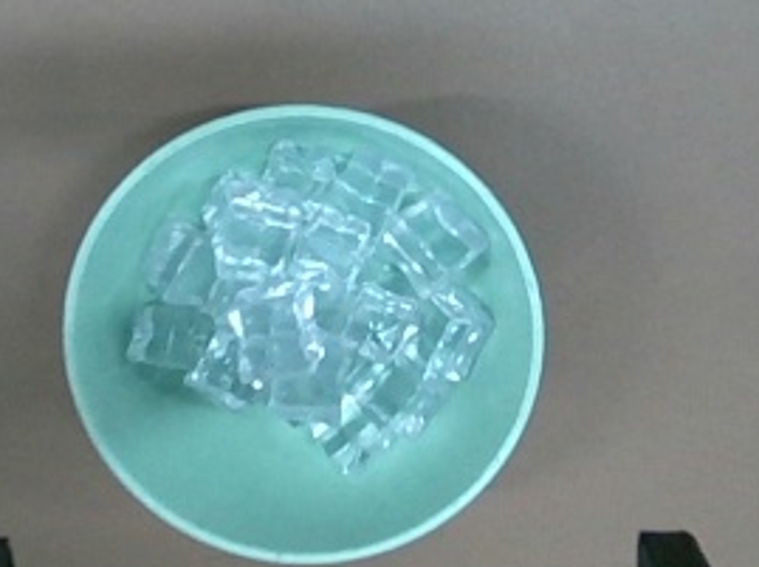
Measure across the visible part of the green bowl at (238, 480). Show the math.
True size ≈ 13.4 cm
Edges: (66, 334), (543, 334)
Apparent size = 543 - 66 = 477 px
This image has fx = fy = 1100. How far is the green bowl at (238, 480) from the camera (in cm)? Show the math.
Distance = focal length * true size / apparent size = 1100 * 13.4 / 477 = 30.9 cm
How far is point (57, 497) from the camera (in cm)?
37.0
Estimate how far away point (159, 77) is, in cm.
34.6
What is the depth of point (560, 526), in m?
0.37
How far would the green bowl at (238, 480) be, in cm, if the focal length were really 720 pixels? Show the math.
Distance = focal length * true size / apparent size = 720 * 13.4 / 477 = 20.2 cm
